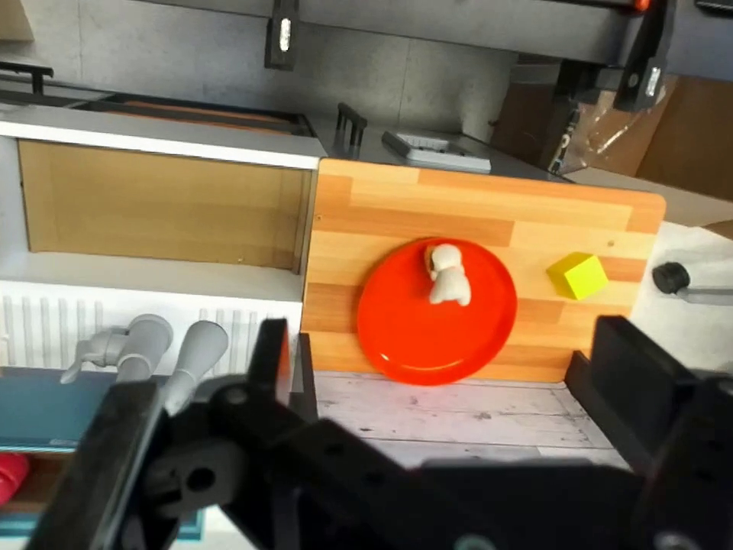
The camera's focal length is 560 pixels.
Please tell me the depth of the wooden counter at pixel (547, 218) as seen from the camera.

Around 65.7 cm.

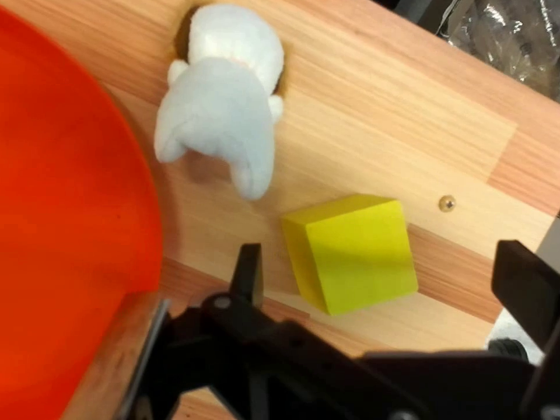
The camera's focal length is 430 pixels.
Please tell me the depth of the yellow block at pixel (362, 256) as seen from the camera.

Around 17.1 cm.

